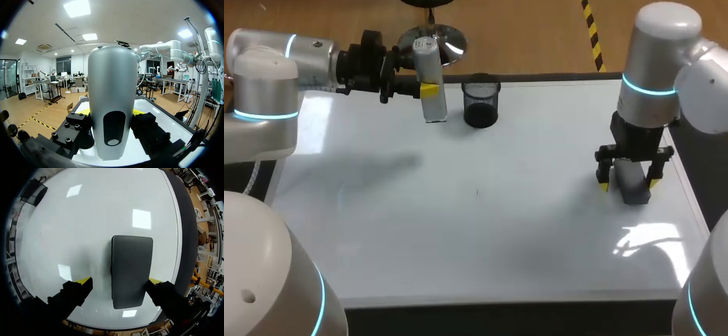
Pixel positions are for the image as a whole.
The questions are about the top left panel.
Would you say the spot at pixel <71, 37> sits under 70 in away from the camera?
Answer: No.
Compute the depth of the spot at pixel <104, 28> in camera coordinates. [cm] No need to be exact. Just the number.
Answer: 219
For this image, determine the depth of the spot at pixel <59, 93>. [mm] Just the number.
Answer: 2885
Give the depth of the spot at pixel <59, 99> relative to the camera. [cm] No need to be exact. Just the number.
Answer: 242
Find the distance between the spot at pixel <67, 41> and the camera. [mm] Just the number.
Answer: 2680
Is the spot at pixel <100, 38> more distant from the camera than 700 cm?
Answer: No.
